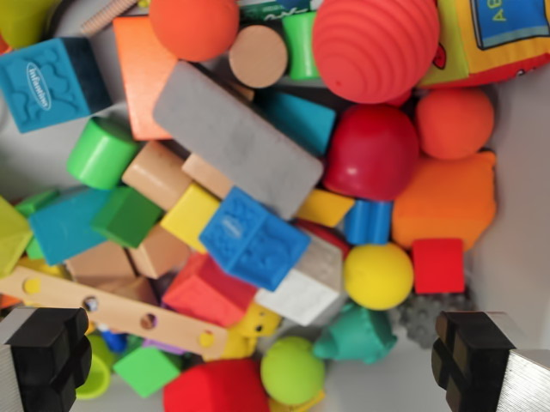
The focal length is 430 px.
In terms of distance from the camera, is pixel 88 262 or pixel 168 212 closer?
pixel 168 212

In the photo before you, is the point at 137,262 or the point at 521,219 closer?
the point at 521,219

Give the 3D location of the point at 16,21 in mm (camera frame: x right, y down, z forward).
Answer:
(-183, -129, 304)

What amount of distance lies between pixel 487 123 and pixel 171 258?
0.286 meters

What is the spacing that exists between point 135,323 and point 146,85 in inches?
7.67

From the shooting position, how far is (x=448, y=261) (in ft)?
1.246

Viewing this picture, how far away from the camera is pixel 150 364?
1.339 ft

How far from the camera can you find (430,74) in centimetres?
31.2

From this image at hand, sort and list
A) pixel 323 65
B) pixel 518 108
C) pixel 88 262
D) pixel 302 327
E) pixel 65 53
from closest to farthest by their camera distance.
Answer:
1. pixel 323 65
2. pixel 65 53
3. pixel 518 108
4. pixel 88 262
5. pixel 302 327

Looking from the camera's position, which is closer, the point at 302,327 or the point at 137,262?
the point at 137,262

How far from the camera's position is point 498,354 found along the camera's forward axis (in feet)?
0.300

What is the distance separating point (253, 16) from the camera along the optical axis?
1.091 feet

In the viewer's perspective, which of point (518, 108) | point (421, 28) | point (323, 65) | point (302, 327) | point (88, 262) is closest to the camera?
point (421, 28)

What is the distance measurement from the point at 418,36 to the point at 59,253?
0.306 meters

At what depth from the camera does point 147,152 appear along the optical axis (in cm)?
34.4

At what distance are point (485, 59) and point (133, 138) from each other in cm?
26.5

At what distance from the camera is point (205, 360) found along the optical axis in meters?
0.407

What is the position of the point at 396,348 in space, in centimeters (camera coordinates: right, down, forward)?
(11.8, 14.3, 44.3)

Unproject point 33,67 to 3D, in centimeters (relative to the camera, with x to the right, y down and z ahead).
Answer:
(-17.2, -9.7, 30.4)

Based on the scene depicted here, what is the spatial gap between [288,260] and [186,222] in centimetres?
8.9

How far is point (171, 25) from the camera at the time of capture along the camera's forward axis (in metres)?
0.280

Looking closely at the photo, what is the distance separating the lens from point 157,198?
0.355 metres

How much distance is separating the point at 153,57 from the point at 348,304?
0.276m
